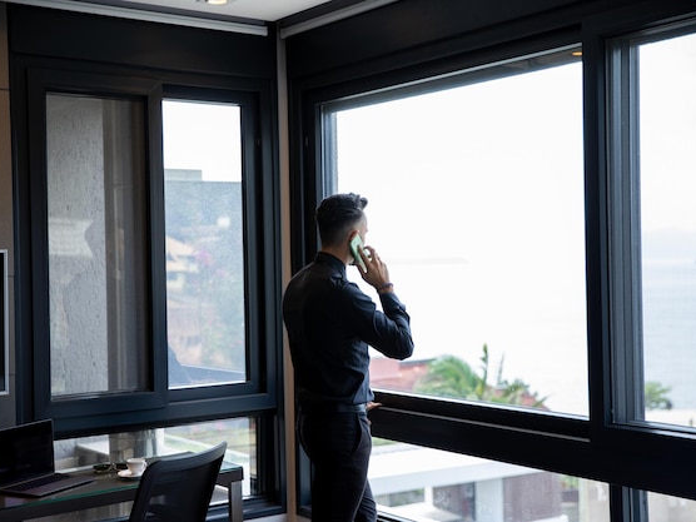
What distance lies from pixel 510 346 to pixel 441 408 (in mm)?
447

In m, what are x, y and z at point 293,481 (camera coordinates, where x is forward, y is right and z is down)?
(4.66, -0.26, 1.05)

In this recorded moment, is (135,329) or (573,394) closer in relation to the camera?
(573,394)

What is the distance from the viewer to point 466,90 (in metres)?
3.82

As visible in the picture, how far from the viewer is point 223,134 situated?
15.0ft

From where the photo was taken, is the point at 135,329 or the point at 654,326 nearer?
the point at 654,326

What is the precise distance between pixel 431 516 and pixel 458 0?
2063 millimetres

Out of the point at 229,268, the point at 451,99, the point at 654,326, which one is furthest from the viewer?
the point at 229,268

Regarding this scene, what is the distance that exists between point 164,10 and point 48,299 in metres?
1.36

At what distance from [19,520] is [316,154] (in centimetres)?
212

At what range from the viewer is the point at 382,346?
3.18 metres

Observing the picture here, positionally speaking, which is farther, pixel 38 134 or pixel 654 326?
pixel 38 134

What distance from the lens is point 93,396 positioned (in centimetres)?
416

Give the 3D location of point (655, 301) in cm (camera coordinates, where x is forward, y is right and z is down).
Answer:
(309, 97, 13)

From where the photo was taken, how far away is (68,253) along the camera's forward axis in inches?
163

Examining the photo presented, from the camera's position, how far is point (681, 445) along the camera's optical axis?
2.93 meters

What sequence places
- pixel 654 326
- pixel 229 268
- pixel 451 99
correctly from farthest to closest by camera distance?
pixel 229 268
pixel 451 99
pixel 654 326

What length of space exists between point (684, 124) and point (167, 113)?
7.70ft

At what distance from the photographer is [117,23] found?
4202 mm

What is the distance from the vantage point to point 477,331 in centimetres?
376

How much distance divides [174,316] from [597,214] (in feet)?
6.77

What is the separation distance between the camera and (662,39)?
306cm

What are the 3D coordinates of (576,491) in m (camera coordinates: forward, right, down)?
(3.41, 0.80, 0.81)
